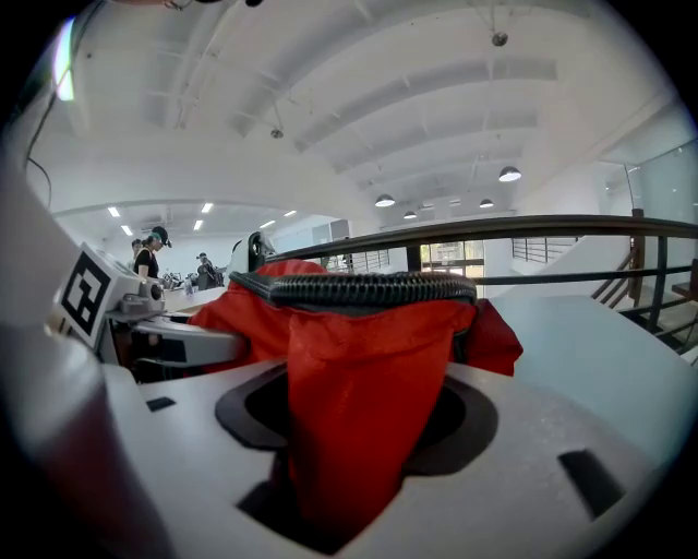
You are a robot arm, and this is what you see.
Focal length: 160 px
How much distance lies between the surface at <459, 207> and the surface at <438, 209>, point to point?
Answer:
3.0 feet
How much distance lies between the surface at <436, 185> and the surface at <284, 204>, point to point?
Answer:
17.0 feet
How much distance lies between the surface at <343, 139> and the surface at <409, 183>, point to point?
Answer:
9.9 feet
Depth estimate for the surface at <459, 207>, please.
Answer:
18.2 feet
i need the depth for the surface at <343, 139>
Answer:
11.0 feet
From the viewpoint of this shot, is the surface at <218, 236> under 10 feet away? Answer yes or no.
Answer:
No
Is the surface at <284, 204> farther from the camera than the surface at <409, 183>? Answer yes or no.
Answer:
No
